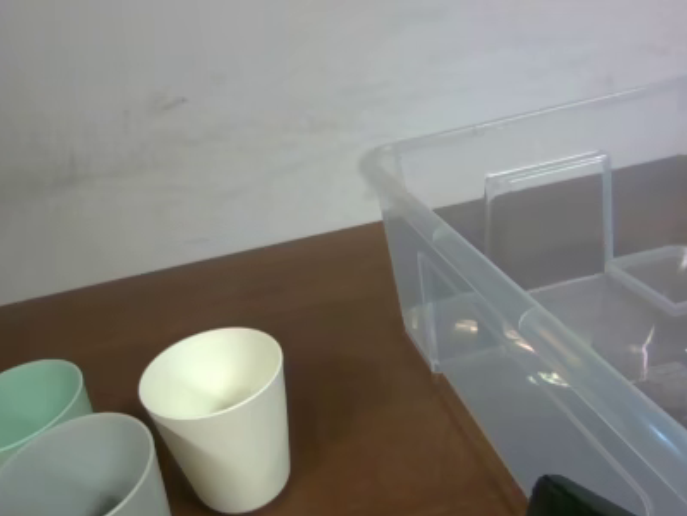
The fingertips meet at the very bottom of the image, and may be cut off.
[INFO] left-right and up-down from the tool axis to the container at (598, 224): 247 mm right, 52 mm down
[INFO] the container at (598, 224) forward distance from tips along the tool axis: 329 mm
